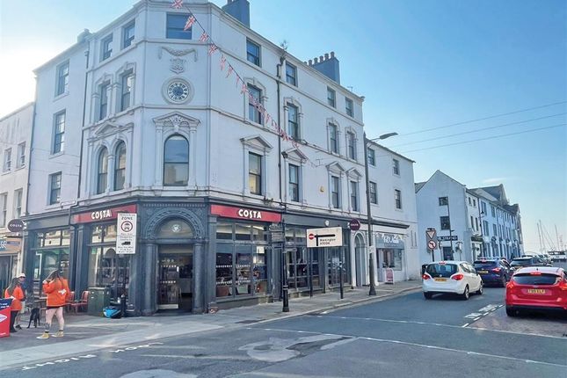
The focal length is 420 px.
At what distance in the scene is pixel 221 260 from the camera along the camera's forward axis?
16.8 m

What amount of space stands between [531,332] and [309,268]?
12.4 metres

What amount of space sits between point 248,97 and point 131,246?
28.5 ft

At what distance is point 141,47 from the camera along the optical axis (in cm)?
1714

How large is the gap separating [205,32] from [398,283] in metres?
20.1

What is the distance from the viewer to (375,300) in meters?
18.9

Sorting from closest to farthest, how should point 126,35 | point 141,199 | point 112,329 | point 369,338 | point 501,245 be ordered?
point 369,338 < point 112,329 < point 141,199 < point 126,35 < point 501,245

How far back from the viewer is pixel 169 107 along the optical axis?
54.9ft

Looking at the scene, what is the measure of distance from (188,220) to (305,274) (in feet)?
26.2

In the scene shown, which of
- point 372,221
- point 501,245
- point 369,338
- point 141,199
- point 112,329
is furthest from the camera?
point 501,245

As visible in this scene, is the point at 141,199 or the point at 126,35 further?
the point at 126,35

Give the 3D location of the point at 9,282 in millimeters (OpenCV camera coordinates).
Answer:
(-15278, 5215, 23250)

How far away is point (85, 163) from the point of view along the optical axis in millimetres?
18859

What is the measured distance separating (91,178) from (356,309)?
12.5 metres

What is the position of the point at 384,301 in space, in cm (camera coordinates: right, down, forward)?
(435, 486, 1795)

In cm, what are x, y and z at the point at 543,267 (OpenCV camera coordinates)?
(812, 245, 1302)

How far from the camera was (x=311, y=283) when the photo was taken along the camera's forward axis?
21234 millimetres

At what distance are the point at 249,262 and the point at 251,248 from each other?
615mm

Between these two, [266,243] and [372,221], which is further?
[372,221]

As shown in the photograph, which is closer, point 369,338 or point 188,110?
point 369,338

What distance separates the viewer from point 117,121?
17641 millimetres

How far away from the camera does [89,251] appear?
18000 mm

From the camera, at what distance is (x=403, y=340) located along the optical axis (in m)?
9.41
